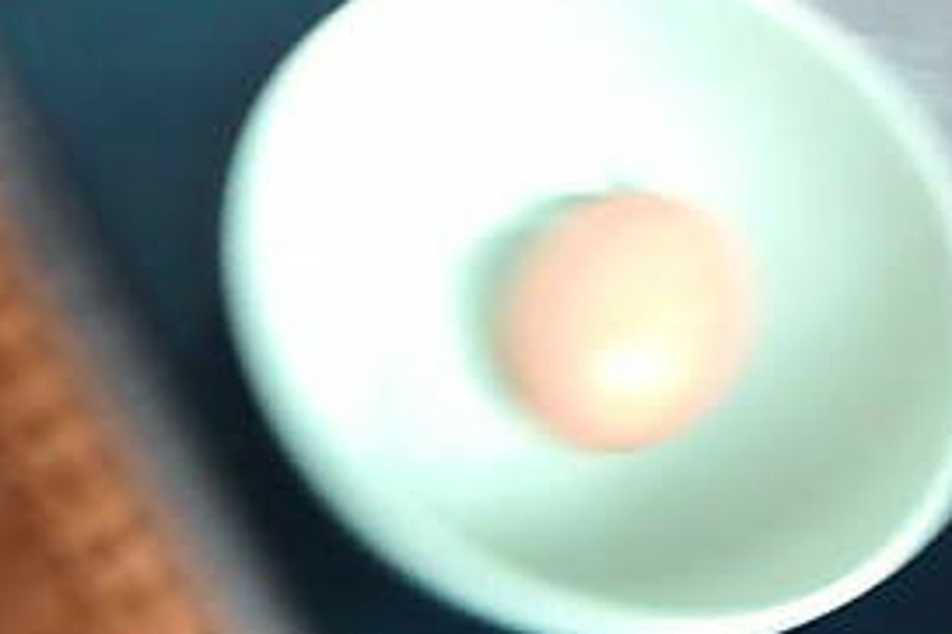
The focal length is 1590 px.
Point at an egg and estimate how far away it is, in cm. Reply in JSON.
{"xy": [621, 331], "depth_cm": 33.6}
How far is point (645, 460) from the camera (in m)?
0.33
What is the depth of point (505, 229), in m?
0.35
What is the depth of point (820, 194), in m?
0.32
